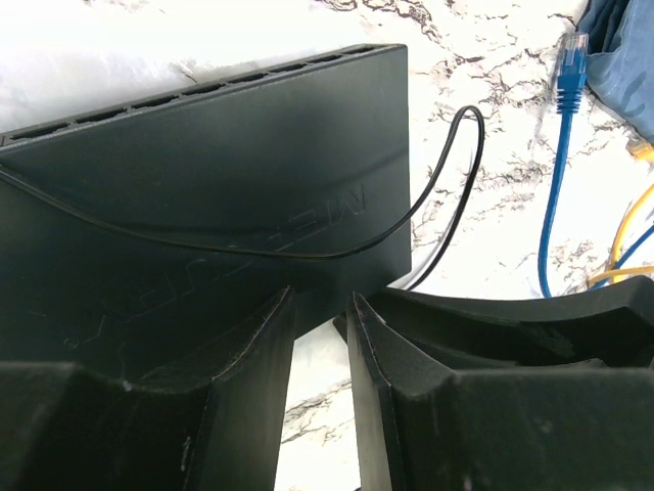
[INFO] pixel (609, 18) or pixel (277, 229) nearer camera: pixel (277, 229)
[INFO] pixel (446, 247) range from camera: 245mm
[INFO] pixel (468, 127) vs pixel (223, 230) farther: pixel (468, 127)
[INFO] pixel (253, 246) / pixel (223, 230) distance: 13mm
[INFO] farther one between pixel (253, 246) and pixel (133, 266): pixel (253, 246)
